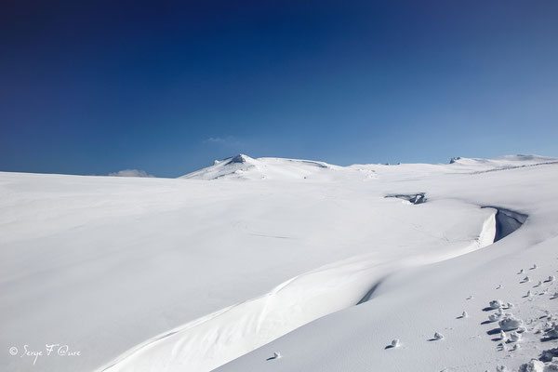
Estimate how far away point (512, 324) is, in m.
2.74
